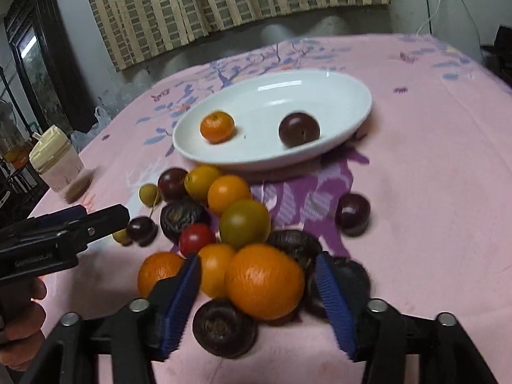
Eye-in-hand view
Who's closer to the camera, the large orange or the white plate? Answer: the large orange
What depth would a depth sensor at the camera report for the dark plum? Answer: 9.0 in
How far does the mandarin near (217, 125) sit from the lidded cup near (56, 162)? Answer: 10.8 in
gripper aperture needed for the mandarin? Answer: 1.7 in
